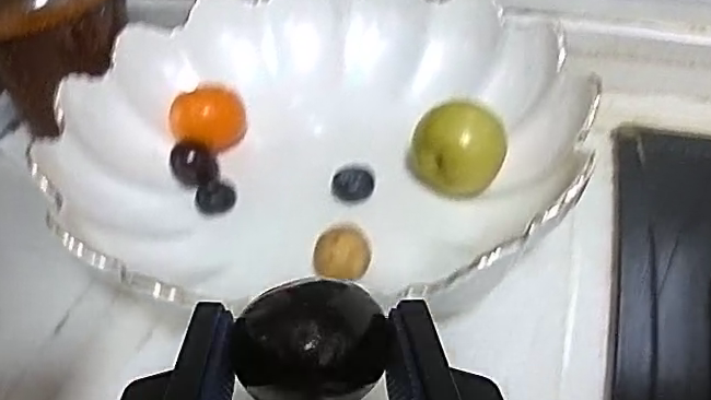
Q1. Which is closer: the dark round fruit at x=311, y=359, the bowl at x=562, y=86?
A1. The dark round fruit

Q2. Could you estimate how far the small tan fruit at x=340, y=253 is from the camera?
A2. ~29.7 cm

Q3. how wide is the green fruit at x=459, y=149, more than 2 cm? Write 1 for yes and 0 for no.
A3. 1

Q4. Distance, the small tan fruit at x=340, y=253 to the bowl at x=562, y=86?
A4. ~14.6 cm

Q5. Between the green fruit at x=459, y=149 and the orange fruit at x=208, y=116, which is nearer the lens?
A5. The green fruit

